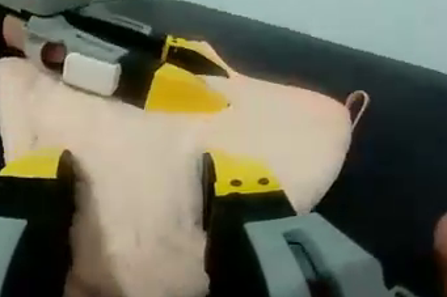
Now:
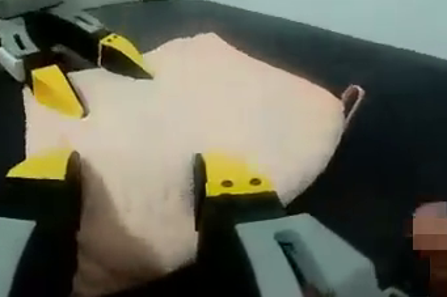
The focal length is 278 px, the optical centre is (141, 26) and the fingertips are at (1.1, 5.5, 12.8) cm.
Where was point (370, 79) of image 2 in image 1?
[371, 87]
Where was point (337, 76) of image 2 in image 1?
[337, 84]
